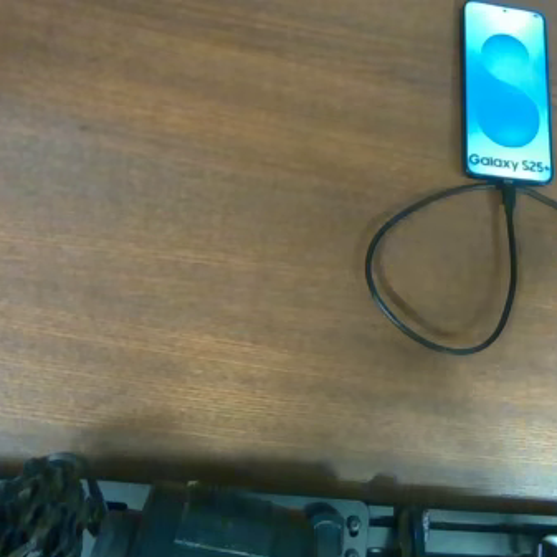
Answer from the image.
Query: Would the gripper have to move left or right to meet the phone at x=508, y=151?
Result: right
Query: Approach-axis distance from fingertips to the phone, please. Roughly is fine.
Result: 362 millimetres
